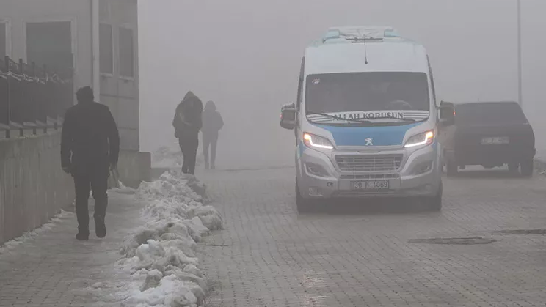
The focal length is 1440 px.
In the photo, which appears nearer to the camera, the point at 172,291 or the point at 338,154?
the point at 172,291

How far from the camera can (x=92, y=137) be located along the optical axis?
1689 cm

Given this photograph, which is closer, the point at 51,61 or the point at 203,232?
the point at 203,232

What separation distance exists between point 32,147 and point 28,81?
7.01ft

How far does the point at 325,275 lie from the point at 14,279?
281cm

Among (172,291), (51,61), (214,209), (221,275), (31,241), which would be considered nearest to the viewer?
(172,291)

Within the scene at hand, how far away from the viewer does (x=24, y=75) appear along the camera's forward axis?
19803 mm

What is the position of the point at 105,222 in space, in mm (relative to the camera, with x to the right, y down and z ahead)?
(-2241, 922, 19332)

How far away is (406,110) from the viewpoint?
2259 cm

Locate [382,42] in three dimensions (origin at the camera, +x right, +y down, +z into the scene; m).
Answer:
(1.82, -1.84, 23.82)

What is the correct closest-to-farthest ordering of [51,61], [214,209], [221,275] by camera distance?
1. [221,275]
2. [214,209]
3. [51,61]

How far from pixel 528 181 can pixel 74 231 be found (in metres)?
14.7

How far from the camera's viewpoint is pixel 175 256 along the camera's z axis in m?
12.8

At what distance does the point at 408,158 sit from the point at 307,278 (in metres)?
9.20

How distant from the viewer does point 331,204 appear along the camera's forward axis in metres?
24.7

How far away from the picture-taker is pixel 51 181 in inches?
788

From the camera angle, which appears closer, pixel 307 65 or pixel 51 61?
pixel 307 65

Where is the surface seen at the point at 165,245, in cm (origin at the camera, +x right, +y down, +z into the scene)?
(-107, 91, 1433)

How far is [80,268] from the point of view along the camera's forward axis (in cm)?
1370

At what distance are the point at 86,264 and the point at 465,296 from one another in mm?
4299

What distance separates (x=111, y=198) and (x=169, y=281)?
13522 mm

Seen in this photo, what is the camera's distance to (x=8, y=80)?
59.2 ft

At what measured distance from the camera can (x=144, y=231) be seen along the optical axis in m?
15.2
